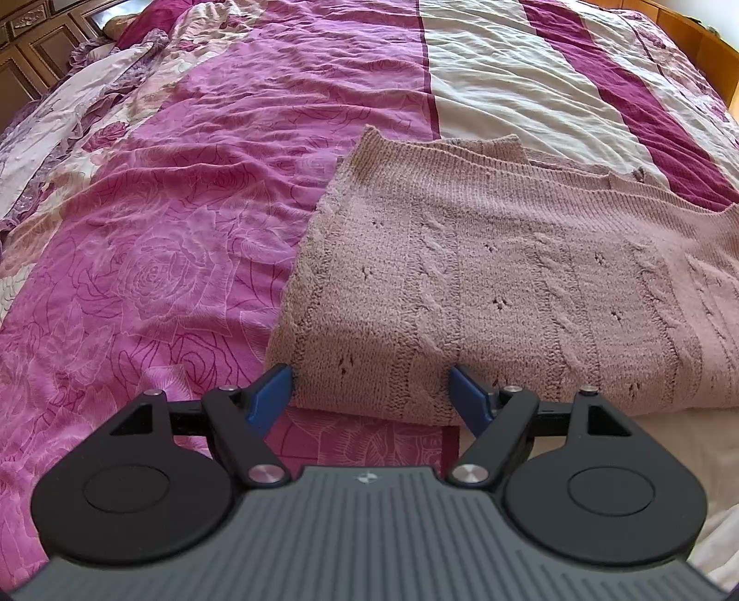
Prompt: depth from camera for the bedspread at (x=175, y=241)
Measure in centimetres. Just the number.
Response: 25.0

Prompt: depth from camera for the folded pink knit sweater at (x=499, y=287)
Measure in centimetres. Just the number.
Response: 18.4

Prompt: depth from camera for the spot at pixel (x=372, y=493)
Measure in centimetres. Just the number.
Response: 5.6

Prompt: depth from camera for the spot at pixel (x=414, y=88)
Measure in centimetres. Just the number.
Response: 38.3

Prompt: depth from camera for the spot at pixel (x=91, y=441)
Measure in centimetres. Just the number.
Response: 5.7

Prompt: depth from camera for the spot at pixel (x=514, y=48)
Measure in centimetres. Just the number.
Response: 49.1

